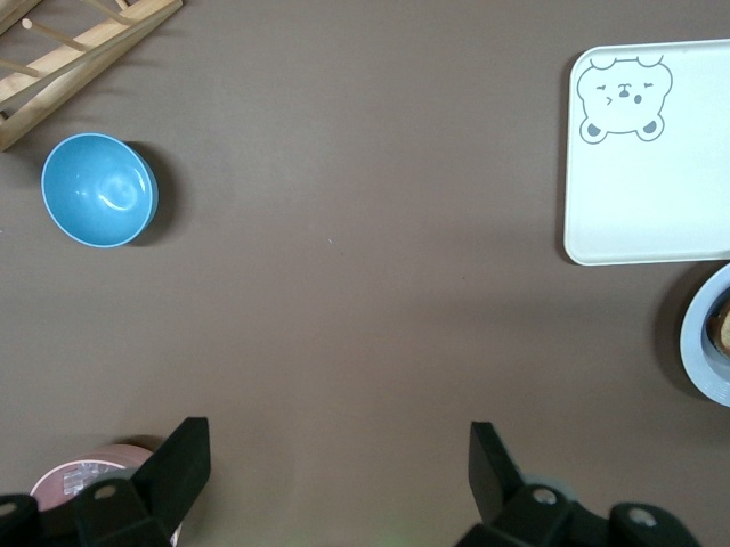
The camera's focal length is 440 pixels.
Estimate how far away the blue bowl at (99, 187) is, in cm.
55.2
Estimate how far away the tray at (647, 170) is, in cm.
54.4
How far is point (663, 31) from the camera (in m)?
0.530
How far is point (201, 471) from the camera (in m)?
0.144
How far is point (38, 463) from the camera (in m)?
0.657
